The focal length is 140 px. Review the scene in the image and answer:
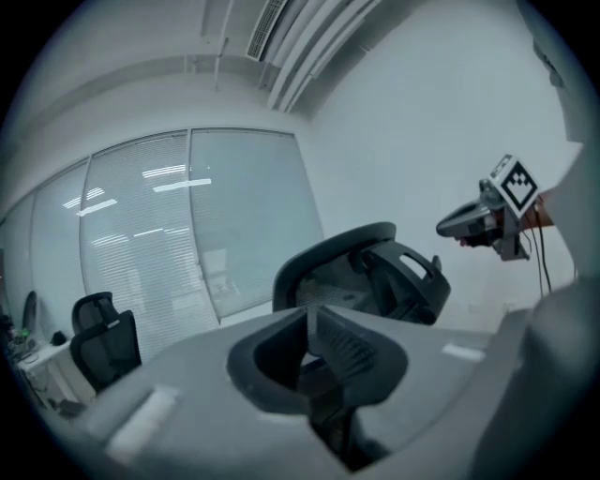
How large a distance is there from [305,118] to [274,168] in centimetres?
95.7

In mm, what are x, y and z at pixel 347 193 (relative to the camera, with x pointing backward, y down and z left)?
(-1305, -444, -405)

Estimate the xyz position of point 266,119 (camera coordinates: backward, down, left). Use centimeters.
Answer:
(-119.7, -125.9, 40.6)

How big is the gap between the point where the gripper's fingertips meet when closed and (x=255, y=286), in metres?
0.998

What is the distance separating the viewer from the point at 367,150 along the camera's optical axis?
3.347 feet

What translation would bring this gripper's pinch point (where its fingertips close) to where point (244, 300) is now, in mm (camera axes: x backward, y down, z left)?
(-821, 389, 450)

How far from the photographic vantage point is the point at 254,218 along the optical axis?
1.050 metres

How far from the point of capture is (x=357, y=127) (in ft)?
3.334

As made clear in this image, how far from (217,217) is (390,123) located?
1457mm

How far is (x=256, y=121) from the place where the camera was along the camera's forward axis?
3.732 ft

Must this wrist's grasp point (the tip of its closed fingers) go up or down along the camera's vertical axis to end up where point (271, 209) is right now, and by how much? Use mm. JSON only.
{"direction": "up", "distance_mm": 298}

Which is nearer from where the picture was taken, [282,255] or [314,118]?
[282,255]

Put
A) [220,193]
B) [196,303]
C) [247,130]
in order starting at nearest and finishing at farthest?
[196,303] → [220,193] → [247,130]

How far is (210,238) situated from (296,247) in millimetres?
669

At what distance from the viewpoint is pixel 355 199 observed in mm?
1239

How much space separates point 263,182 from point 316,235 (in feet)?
2.173

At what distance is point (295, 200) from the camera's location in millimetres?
1248

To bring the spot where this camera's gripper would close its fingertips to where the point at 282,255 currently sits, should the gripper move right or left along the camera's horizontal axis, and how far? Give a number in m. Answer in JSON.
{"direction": "left", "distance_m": 0.190}

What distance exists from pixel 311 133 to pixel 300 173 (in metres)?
0.655

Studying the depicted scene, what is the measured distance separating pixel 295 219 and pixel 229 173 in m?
0.670

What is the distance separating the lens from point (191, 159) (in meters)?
0.843

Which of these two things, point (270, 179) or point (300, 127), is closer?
point (270, 179)

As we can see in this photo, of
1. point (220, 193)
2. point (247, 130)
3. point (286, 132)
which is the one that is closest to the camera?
point (220, 193)

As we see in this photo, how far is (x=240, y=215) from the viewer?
3.280ft

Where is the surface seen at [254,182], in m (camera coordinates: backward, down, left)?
(-1.084, -0.471, 0.419)

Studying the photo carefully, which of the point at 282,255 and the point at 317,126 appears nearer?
the point at 282,255

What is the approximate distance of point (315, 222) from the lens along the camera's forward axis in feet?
4.320
